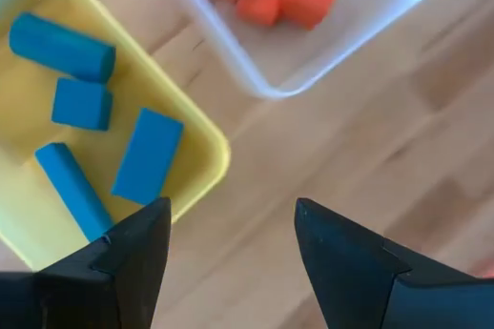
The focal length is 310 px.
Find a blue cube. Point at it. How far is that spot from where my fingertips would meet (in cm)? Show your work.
Where the fingertips would meet: pixel (238, 214), depth ≈ 11.0 cm
Blue cube: pixel (84, 99), depth ≈ 19.6 cm
Ahead = object depth − fingertip depth = 19.6 − 11.0 = 8.6 cm
Right of the fingertips ≈ -9.0 cm
Down from the fingertips ≈ -5.8 cm
Straight-line distance = √(ahead² + right² + down²) = √(8.6² + (-9.0)² + (-5.8)²) = 13.7 cm
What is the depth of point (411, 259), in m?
0.065
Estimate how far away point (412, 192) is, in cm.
24.0
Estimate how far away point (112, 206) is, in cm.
22.5
